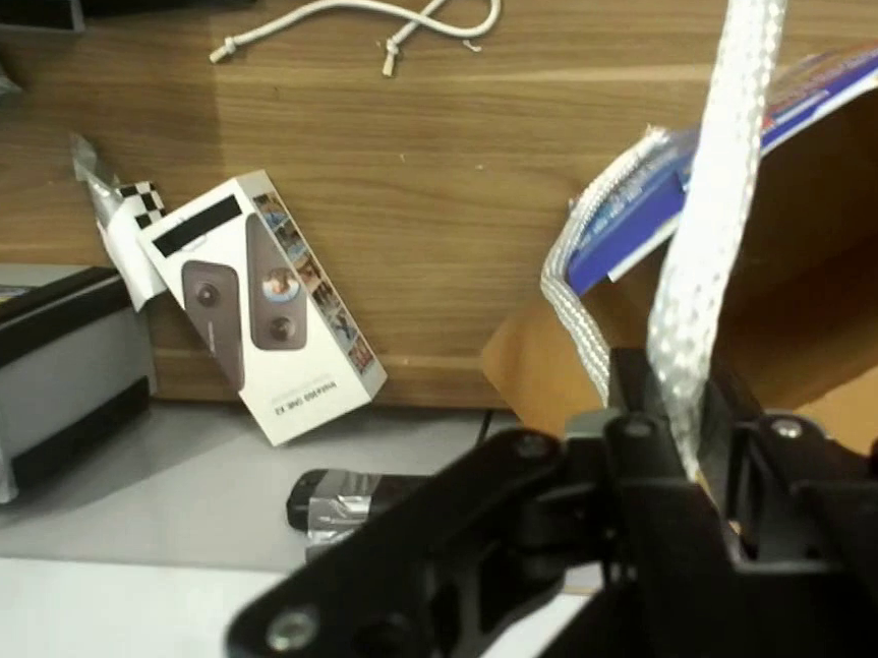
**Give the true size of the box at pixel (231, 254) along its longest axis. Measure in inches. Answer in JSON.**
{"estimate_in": 8.9}

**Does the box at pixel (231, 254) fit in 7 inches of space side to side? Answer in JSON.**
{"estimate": true}

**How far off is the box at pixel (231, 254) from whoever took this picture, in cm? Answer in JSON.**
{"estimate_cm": 64.8}

